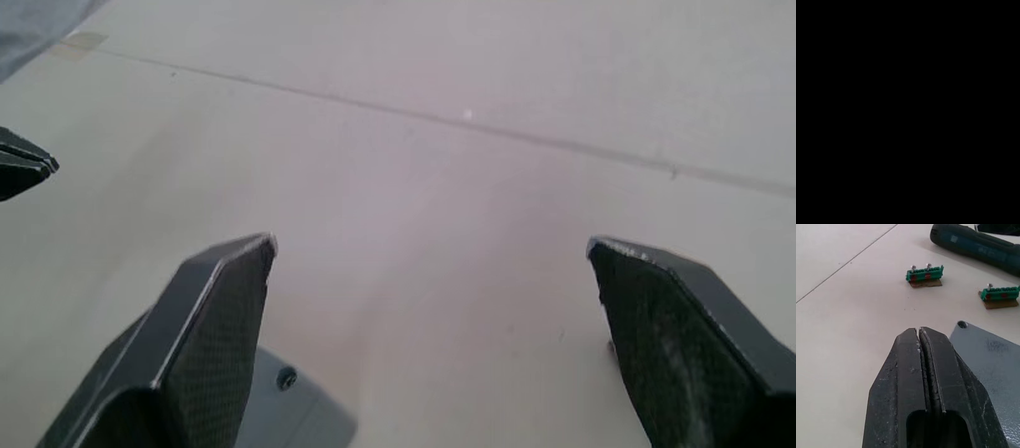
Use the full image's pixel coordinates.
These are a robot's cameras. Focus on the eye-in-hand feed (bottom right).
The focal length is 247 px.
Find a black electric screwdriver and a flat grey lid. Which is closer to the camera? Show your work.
Black electric screwdriver: at (988, 251), depth ≈ 31.4 cm
Flat grey lid: at (999, 366), depth ≈ 16.6 cm
Comparison: 16.6 < 31.4
Answer: flat grey lid
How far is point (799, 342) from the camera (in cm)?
23.5
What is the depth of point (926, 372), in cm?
7.0
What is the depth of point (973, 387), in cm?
6.5
